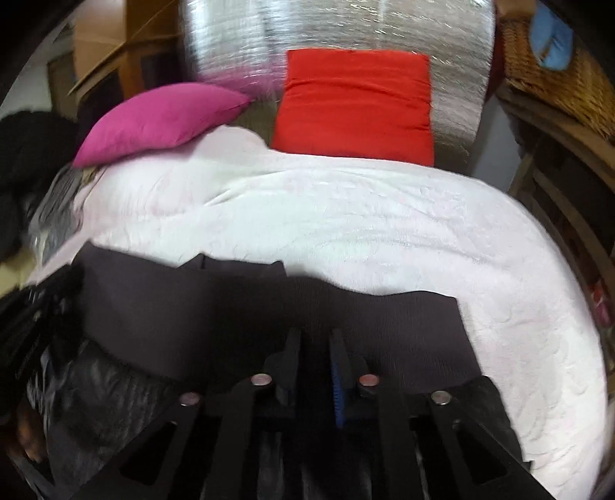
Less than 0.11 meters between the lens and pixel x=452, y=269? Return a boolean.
false
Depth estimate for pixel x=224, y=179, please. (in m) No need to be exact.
0.38
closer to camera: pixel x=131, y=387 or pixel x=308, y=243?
pixel x=131, y=387
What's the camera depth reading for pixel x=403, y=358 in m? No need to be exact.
0.14
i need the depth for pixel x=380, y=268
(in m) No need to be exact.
0.23
